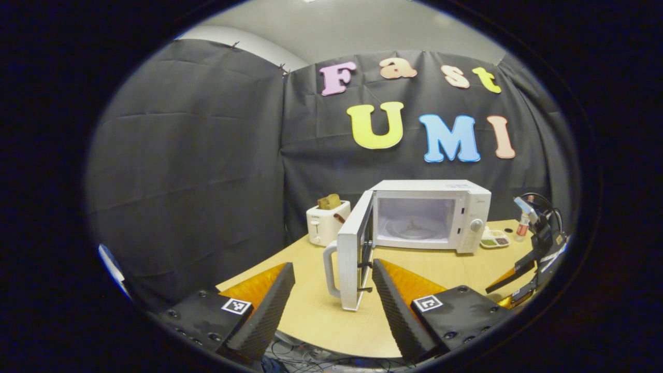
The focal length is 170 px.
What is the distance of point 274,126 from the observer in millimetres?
1034

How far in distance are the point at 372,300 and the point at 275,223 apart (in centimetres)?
88.4

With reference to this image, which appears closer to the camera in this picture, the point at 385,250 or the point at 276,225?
the point at 385,250

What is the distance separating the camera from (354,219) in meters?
0.30

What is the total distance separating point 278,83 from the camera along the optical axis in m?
1.01

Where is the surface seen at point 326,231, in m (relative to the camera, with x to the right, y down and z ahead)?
(-0.025, 0.198, 0.683)

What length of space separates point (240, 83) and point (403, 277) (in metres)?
1.24

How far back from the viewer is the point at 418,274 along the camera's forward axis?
1.352 ft

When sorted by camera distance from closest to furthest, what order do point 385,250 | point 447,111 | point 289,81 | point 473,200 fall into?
point 473,200 < point 385,250 < point 447,111 < point 289,81

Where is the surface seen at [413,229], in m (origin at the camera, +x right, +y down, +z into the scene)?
(0.360, 0.196, 0.653)

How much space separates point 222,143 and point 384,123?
939 mm

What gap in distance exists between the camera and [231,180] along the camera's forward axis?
780 millimetres

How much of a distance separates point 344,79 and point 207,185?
3.871 ft

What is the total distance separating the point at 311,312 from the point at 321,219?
0.43 meters

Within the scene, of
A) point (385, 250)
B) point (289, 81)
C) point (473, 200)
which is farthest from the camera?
point (289, 81)

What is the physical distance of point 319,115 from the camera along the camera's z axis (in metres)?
1.05

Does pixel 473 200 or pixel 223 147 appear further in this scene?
pixel 223 147

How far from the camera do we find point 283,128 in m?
1.12

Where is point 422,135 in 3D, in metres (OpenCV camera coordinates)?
(0.532, -0.367, 0.813)

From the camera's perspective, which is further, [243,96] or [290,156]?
[290,156]

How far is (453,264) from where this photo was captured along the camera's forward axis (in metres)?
0.40

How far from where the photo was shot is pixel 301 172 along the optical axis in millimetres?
1135

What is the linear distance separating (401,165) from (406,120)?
1.019ft
